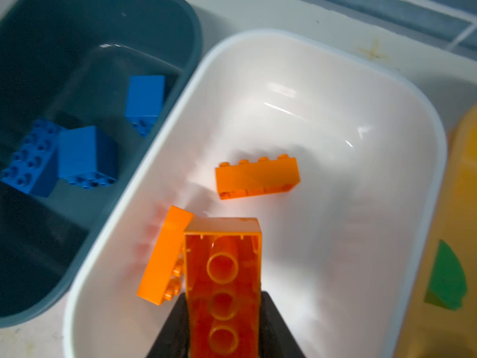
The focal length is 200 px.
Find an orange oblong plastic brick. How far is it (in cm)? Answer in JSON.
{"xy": [265, 177], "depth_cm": 15.5}
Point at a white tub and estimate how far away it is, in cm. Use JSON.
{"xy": [277, 95], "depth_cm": 18.1}
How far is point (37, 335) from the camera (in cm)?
17.2
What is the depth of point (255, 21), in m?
0.23
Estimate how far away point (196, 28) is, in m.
0.15
